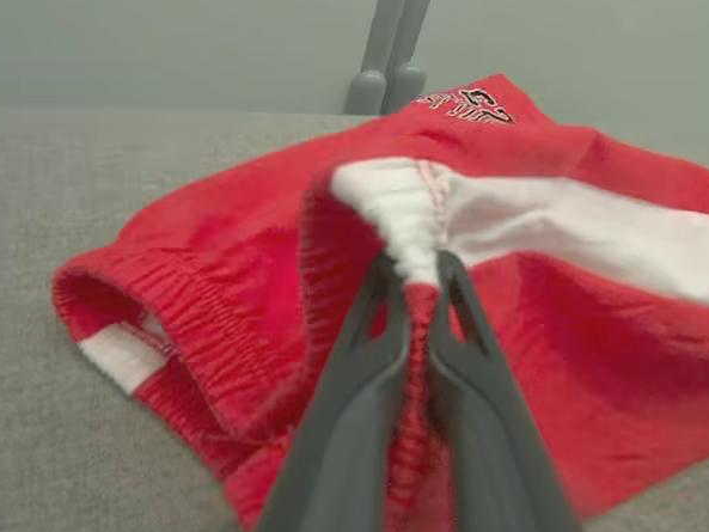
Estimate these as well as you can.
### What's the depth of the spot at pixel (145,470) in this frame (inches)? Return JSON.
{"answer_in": 6.1}

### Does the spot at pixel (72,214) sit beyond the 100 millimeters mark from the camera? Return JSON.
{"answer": true}

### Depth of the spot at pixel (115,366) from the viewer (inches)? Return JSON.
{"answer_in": 6.6}

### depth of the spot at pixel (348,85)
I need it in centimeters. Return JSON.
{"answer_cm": 59.6}

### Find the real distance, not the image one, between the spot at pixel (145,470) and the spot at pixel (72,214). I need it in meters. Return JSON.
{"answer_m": 0.103}

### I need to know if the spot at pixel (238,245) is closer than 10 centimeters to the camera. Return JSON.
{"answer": false}

